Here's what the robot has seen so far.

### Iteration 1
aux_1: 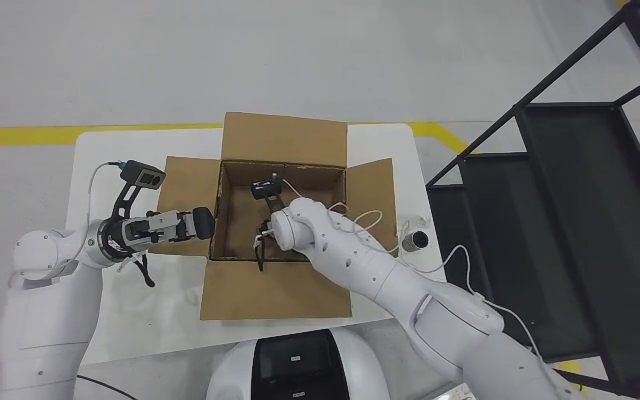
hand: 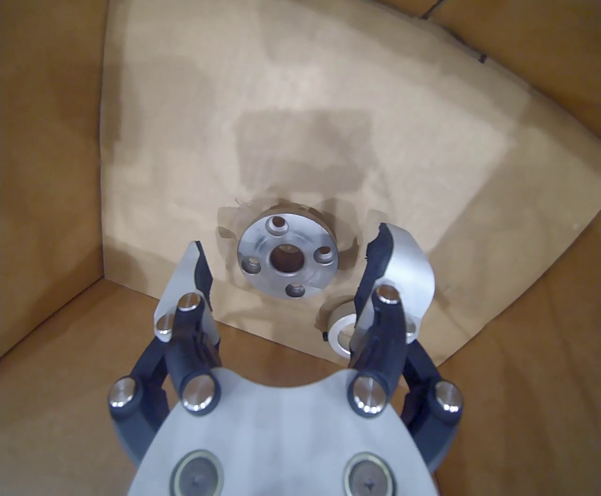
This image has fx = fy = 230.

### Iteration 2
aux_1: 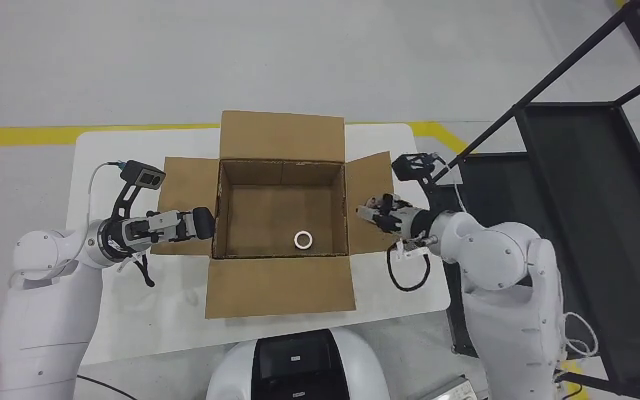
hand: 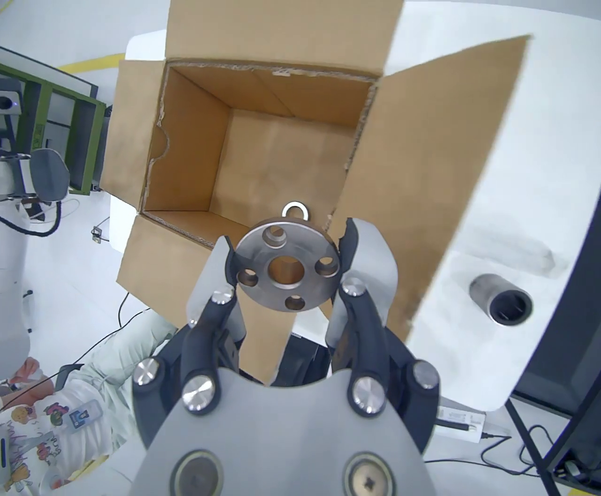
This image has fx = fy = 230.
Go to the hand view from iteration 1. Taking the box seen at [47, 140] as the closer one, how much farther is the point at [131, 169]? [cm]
3.4
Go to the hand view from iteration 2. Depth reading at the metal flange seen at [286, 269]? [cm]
12.4
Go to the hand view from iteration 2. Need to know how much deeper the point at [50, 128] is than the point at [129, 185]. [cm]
97.9
